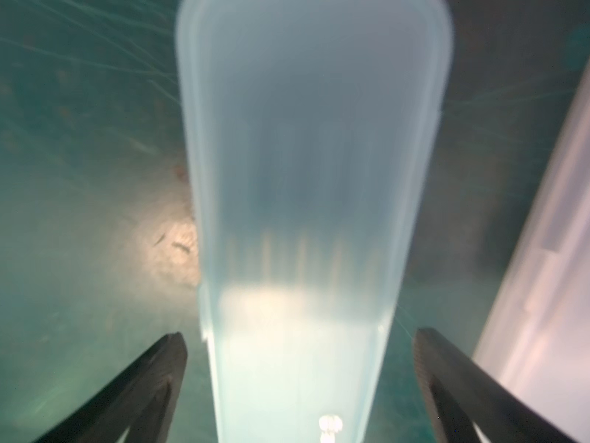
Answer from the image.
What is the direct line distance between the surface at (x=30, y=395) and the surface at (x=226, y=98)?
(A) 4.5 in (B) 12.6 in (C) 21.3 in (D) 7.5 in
(D)
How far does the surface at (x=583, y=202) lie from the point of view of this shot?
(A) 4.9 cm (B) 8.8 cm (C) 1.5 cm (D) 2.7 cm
(B)
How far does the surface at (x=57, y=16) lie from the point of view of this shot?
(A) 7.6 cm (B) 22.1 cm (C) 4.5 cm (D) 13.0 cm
(A)
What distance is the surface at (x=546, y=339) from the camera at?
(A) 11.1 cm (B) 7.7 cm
(A)
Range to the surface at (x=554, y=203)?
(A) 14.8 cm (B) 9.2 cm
(B)
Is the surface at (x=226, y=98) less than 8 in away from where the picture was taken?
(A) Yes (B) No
(A)
